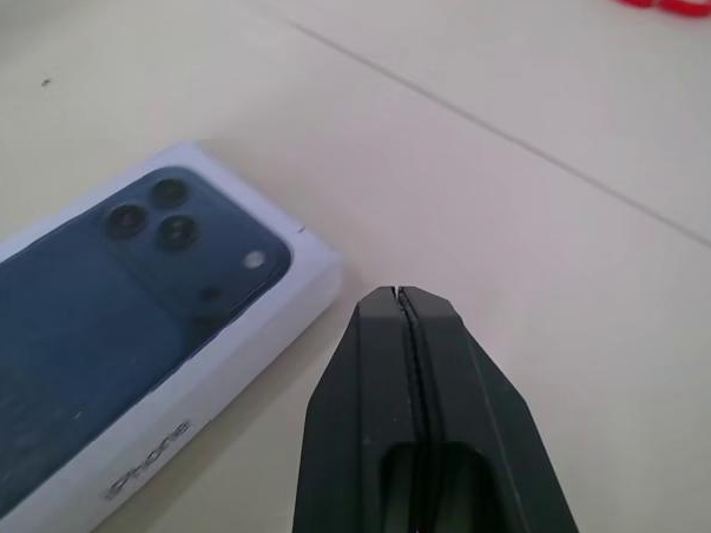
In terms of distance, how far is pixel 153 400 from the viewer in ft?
0.393

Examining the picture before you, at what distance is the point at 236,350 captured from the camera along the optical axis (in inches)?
5.19

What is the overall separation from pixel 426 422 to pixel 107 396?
9.4cm

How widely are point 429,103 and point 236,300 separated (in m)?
0.166

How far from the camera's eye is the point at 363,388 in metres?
0.063

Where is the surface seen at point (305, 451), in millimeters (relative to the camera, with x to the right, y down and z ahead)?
(-6, 24, 60)

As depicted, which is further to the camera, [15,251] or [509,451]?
[15,251]

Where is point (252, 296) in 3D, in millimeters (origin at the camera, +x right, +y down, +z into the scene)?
(-31, 9, 140)

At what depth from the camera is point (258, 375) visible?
159 mm

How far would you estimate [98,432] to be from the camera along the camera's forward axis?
0.114 metres

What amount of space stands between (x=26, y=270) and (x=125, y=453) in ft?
0.222

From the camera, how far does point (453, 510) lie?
0.202 ft

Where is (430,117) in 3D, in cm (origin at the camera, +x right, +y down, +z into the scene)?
(3.9, -7.8, 24.3)

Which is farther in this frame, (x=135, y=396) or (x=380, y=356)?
(x=135, y=396)

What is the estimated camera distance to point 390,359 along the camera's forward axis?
6.8cm

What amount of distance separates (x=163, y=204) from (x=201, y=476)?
0.293 feet

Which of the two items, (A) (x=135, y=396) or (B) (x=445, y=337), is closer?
(B) (x=445, y=337)

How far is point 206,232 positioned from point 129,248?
2.5 centimetres

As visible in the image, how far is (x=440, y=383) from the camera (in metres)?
0.064

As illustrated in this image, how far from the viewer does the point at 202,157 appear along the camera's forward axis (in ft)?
0.566

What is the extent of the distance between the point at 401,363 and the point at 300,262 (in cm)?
8.6
